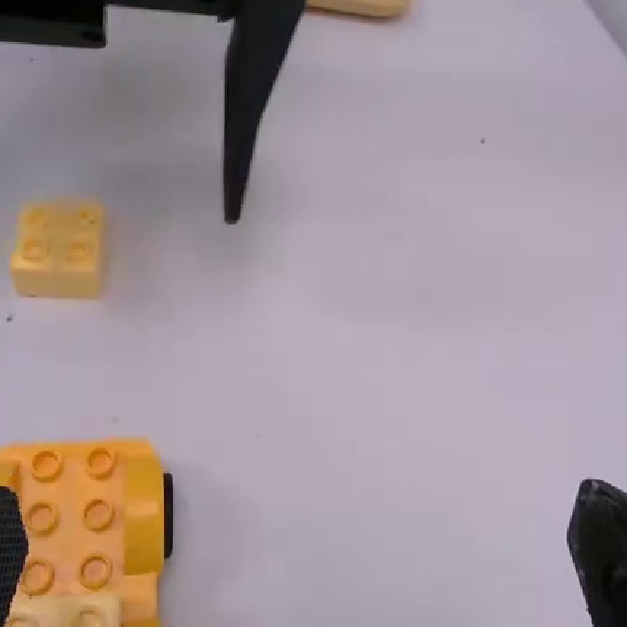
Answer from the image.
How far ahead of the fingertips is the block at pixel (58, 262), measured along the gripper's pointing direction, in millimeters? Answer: About 133 mm.
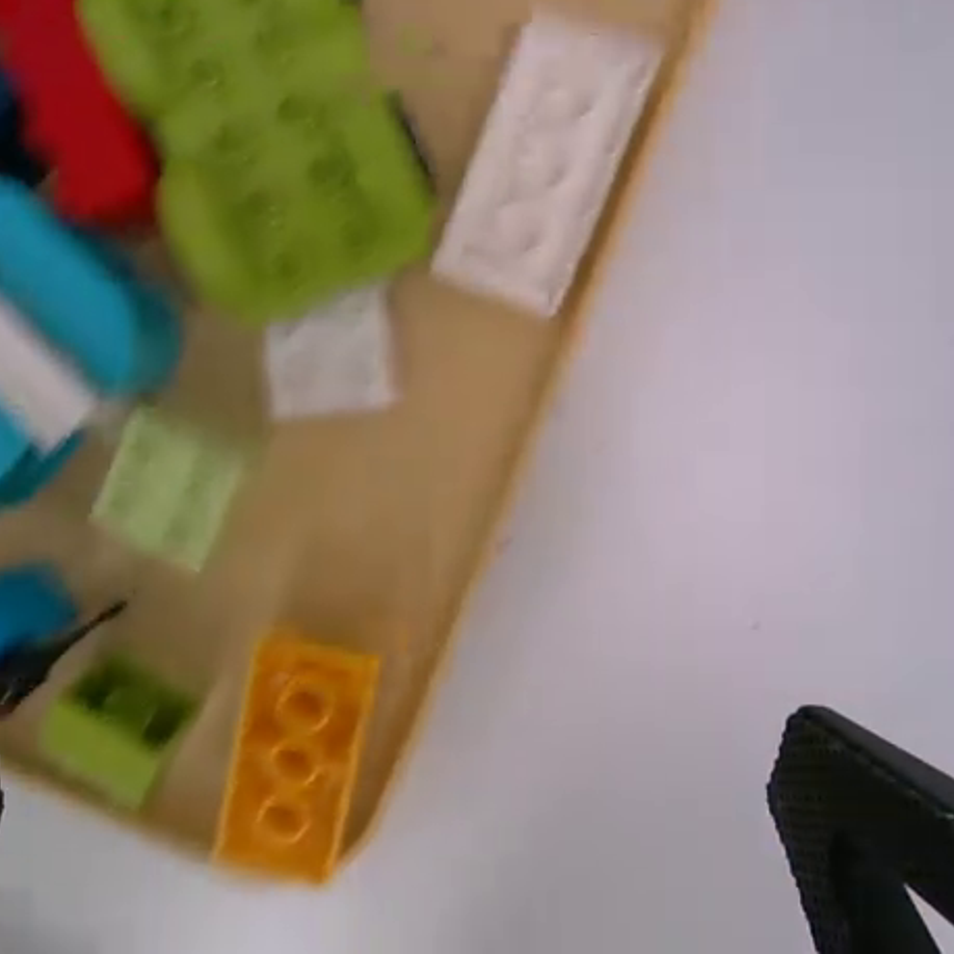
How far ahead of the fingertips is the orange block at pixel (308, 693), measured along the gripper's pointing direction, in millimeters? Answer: About 92 mm.
